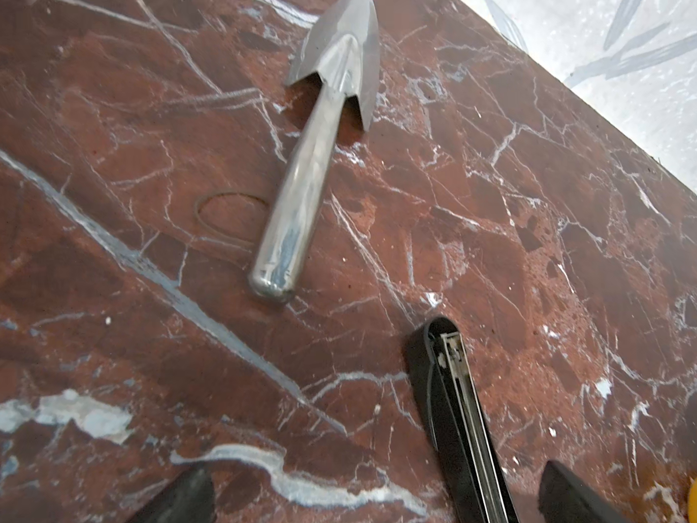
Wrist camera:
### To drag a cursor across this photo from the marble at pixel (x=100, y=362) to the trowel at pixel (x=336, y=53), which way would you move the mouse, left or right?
Right.

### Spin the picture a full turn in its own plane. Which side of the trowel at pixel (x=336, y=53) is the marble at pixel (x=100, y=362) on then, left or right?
Left.

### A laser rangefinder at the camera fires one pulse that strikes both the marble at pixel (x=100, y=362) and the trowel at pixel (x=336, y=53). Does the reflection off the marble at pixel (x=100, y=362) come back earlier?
Yes.

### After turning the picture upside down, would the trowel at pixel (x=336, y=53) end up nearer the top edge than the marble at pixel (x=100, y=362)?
No.

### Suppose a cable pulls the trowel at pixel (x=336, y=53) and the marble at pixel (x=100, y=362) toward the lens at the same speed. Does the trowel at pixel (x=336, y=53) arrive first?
No.

